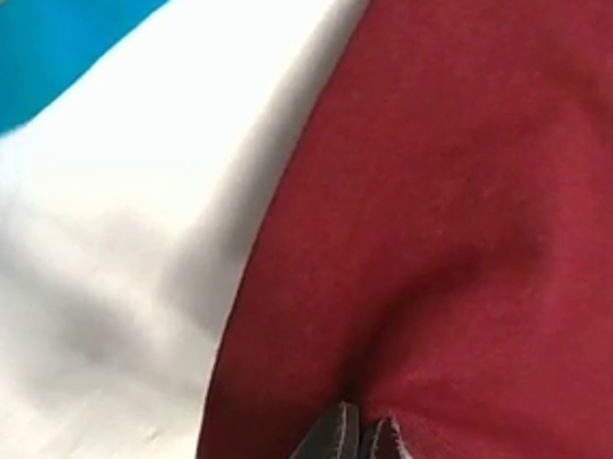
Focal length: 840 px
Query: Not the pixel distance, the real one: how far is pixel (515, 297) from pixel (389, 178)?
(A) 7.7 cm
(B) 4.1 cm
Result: B
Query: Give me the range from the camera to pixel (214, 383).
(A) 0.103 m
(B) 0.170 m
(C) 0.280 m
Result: B
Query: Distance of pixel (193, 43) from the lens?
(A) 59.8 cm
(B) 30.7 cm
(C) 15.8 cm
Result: C
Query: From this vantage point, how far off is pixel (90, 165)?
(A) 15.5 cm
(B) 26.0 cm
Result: A
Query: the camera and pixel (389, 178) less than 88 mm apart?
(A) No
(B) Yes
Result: A
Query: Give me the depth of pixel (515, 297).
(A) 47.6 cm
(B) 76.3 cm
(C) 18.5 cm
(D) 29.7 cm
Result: C
